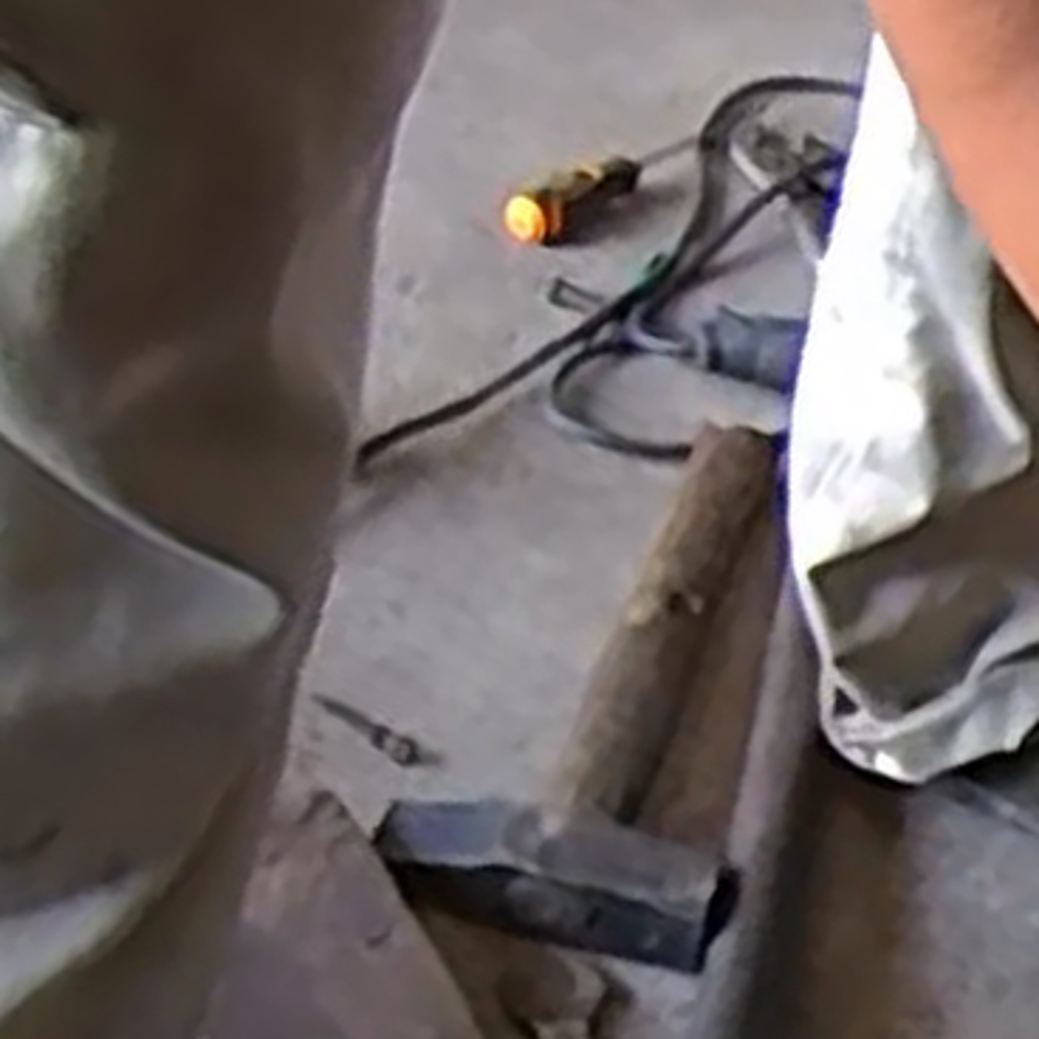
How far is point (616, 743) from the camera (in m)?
0.966
